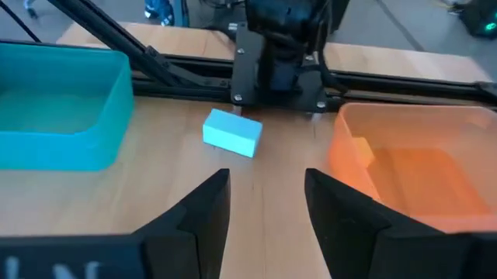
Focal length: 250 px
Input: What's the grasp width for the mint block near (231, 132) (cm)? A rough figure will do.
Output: About 4 centimetres across.
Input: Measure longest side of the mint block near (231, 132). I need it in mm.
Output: About 65 millimetres.
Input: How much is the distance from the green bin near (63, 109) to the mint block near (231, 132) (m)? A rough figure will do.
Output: 0.22 metres
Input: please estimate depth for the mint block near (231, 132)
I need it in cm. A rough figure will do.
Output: Estimated at 28 centimetres.
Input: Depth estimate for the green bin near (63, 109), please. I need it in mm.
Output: Its depth is about 310 millimetres.
